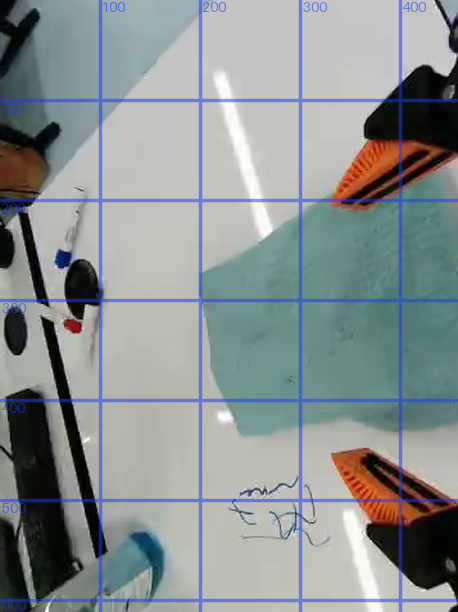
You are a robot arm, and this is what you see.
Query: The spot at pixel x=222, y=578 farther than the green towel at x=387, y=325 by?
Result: ~11.6cm
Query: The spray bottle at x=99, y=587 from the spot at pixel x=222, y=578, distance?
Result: ~13.5cm
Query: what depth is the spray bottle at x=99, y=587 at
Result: ~32.6cm
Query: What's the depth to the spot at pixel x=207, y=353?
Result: ~34.8cm
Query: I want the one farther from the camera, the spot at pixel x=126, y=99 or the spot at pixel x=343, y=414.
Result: The spot at pixel x=126, y=99
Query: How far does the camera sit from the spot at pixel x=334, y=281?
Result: ~23.8cm
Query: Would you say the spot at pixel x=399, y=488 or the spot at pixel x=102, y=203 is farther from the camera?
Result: The spot at pixel x=102, y=203
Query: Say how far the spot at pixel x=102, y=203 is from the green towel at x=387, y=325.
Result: ~41.6cm
